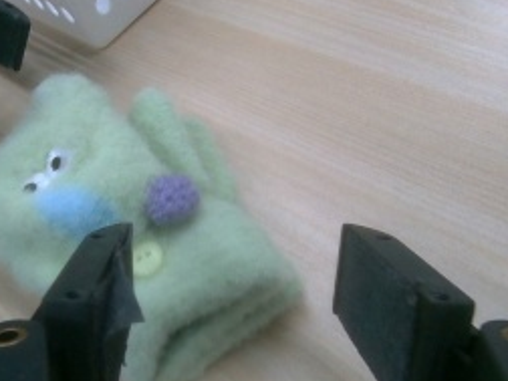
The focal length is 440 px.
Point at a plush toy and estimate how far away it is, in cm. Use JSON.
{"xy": [89, 170], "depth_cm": 13.4}
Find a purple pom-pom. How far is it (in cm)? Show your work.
Position in the image: (172, 192)
Opposite edges: (148, 200), (198, 200)
Apparent size = 198 - 148 = 50 px
True size ≈ 1.5 cm
Depth = focal length * true size / apparent size = 440 * 1.5 / 50 = 13.2 cm
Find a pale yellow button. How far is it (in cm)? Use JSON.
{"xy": [146, 250], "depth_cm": 13.1}
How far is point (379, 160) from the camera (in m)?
0.165
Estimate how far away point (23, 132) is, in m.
0.148
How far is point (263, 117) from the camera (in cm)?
19.1
